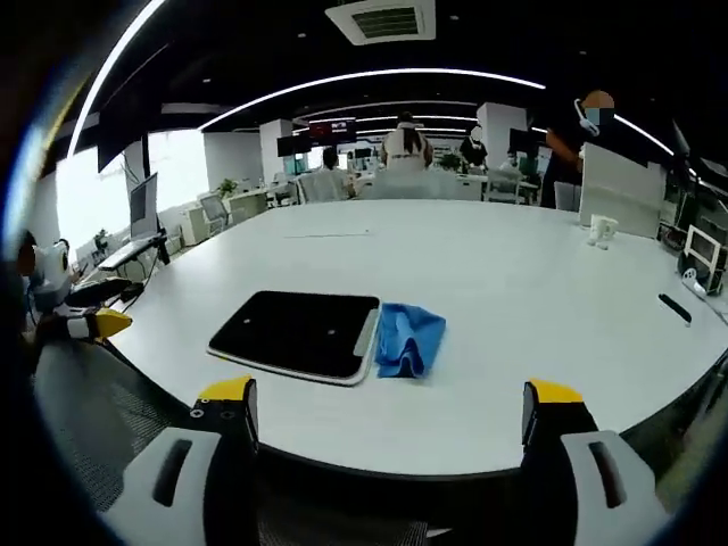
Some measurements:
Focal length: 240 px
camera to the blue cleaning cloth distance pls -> Approx. 9.4 inches
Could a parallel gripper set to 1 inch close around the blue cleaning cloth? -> No
